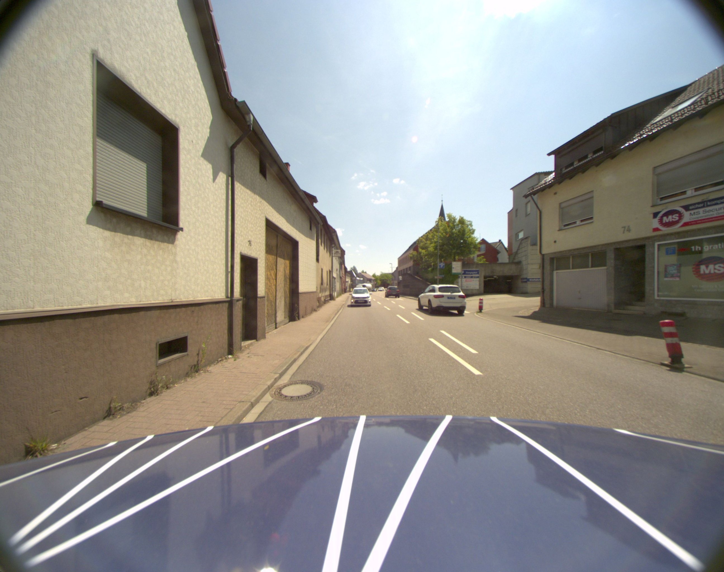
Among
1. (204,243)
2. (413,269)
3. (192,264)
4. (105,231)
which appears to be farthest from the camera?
(413,269)

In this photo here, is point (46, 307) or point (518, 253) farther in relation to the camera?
point (518, 253)

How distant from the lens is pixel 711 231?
8.32 metres

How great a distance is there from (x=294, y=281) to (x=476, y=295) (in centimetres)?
2507

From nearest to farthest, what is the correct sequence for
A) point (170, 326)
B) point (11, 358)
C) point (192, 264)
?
point (11, 358) < point (170, 326) < point (192, 264)

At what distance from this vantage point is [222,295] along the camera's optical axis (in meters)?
4.98

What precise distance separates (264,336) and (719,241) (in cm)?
1468

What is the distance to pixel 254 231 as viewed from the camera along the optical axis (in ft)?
21.1

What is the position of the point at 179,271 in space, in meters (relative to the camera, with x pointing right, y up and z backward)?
(-2.78, 0.26, -3.85)

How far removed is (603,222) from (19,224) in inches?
670

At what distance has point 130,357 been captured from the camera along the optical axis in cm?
298

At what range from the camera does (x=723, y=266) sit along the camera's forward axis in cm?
822

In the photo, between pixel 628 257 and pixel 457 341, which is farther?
pixel 628 257

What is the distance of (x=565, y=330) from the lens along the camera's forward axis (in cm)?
991

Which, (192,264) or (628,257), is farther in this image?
(628,257)

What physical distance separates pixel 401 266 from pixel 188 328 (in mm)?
63017

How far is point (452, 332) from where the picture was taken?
382 inches

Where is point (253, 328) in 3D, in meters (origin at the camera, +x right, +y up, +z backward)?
(-2.79, -1.01, -6.47)

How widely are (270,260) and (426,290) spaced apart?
28465mm

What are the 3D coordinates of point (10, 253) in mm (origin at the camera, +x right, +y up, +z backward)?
(-2806, 283, -2020)

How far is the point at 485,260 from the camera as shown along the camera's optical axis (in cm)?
6432

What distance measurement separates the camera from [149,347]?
3249mm

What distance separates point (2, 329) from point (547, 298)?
61.7 feet
